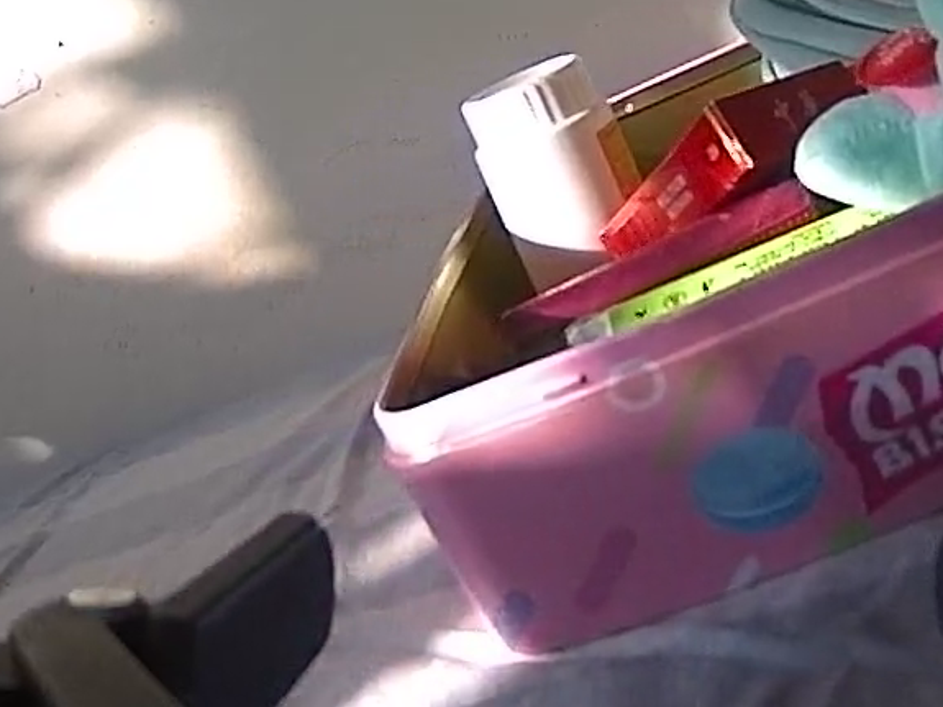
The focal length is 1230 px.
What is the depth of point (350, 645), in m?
0.33
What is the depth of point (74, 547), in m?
0.51
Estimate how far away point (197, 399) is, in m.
0.66
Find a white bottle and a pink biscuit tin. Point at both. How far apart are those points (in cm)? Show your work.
White bottle: pixel (553, 155), depth: about 40.6 cm
Pink biscuit tin: pixel (889, 378), depth: about 25.5 cm
Offset in the image plane: about 10.2 cm
Depth offset = 40.6 - 25.5 = 15.1 cm
Total distance = sqrt(offset in the image plane^2 + depth offset^2) = sqrt(10.2^2 + 15.1^2) = 18.2 cm
